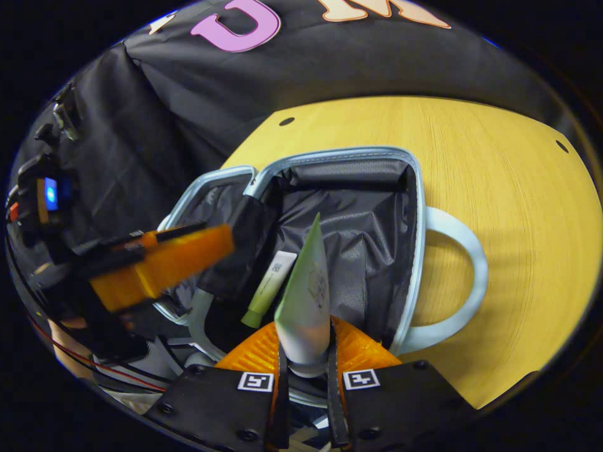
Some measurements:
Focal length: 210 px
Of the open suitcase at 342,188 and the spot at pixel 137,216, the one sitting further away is the spot at pixel 137,216.
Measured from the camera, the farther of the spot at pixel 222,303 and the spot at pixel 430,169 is the spot at pixel 430,169.
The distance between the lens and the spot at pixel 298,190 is 34 centimetres.
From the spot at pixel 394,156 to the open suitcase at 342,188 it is 10 centimetres.
